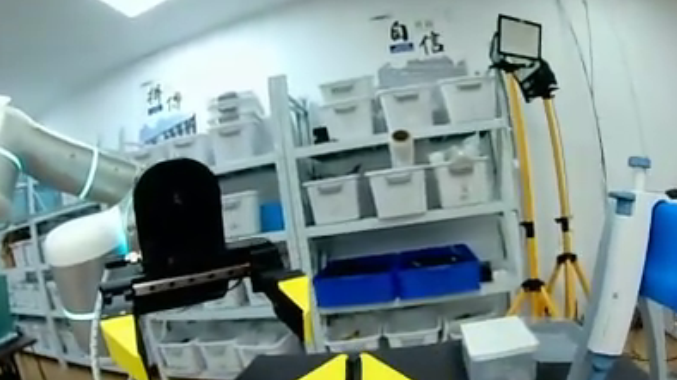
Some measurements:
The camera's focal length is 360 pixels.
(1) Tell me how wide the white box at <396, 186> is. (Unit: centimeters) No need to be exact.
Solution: ~25 cm
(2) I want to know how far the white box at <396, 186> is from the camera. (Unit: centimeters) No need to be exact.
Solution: ~171 cm
